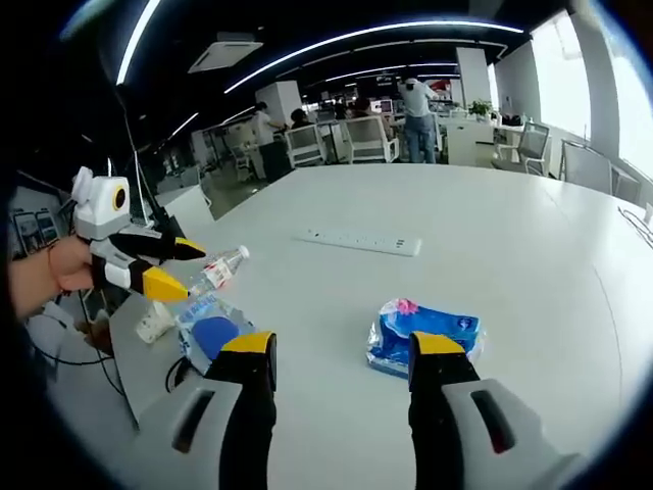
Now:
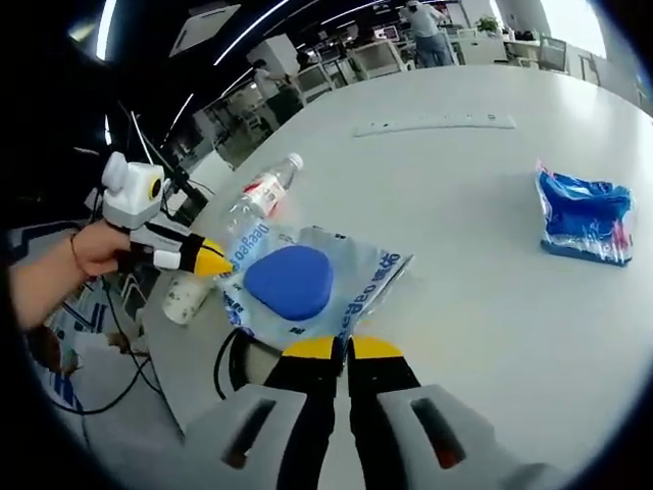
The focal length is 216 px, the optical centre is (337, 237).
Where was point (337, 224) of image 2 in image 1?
[255, 312]
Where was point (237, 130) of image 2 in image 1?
[227, 161]
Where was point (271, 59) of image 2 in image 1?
[275, 104]
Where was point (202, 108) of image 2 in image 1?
[201, 129]
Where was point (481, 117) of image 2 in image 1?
[390, 243]
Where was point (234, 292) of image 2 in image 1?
[185, 333]
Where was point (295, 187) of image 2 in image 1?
[239, 273]
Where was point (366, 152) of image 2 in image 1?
[293, 259]
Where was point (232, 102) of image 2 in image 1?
[230, 132]
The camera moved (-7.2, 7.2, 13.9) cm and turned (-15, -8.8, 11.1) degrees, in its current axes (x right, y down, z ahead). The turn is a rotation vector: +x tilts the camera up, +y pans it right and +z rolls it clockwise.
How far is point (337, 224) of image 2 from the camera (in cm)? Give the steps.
In image 1: (255, 312)
Lens distortion: too large to triangulate
Depth by eye ≈ 24.5 cm
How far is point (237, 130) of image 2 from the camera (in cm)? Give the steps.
In image 1: (227, 161)
Lens distortion: too large to triangulate
Depth by eye ≈ 441.9 cm
